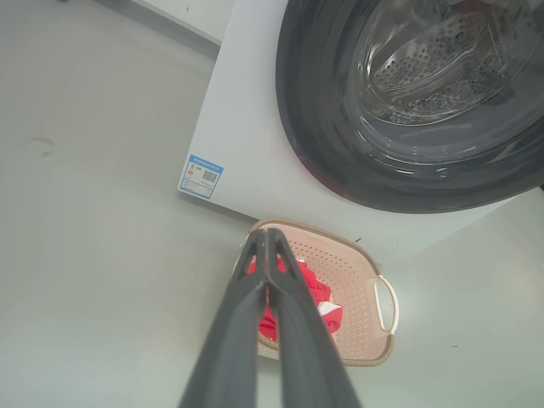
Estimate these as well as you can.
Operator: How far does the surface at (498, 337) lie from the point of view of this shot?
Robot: 862 millimeters.
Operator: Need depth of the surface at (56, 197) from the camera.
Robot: 526 millimeters.
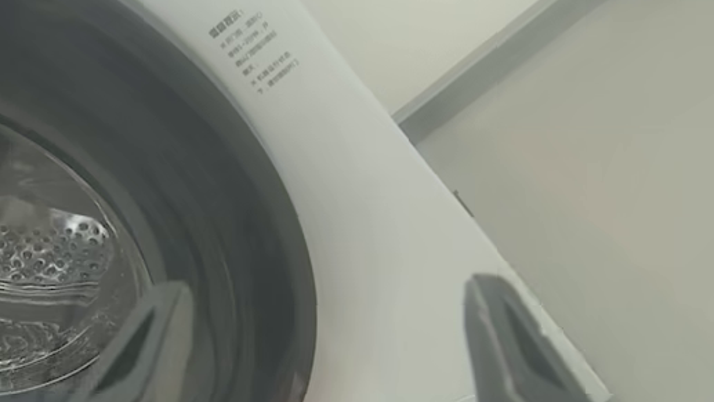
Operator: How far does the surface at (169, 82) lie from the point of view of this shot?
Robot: 318 millimeters.
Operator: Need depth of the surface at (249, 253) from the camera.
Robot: 377 millimeters.
